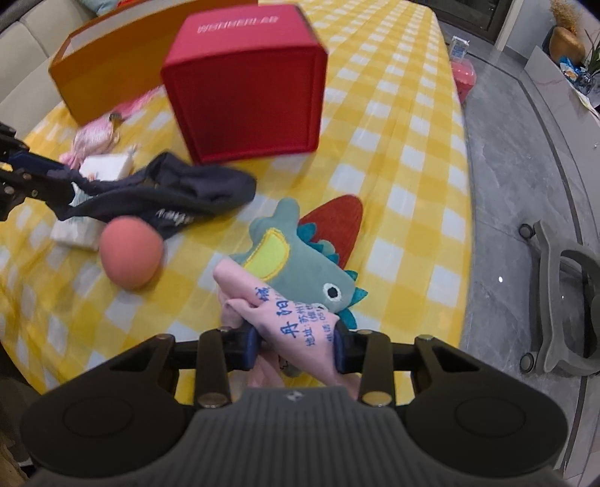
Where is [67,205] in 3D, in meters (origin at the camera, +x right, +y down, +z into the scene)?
(-0.167, -0.034, 0.153)

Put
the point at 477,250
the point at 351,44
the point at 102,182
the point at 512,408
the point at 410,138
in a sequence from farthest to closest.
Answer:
1. the point at 477,250
2. the point at 351,44
3. the point at 410,138
4. the point at 102,182
5. the point at 512,408

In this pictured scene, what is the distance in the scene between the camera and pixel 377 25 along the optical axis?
0.412 metres

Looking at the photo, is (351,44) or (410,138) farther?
(351,44)

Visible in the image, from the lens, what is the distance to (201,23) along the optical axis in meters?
0.167

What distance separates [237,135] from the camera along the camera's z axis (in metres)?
0.215

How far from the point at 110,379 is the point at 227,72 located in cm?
18.4

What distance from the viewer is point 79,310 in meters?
0.177

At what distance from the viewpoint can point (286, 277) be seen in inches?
5.76

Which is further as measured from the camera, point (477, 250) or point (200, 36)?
point (477, 250)

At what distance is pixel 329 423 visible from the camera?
5.1 centimetres

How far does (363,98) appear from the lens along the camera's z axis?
0.943 ft

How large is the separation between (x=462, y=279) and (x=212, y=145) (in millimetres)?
235

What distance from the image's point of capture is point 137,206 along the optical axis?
0.183m

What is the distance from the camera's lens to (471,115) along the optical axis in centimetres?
90.6

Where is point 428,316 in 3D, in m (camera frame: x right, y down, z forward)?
(0.097, 0.047, 0.186)

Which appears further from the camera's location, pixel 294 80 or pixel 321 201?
pixel 321 201

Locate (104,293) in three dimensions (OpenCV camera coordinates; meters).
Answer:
(-0.152, 0.033, 0.185)

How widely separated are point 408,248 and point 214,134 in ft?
0.591

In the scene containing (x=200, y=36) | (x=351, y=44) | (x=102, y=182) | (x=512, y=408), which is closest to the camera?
(x=512, y=408)

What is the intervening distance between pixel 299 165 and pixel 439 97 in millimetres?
243

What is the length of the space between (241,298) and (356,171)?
16.5 cm

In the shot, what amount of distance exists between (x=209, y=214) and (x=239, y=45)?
127 millimetres
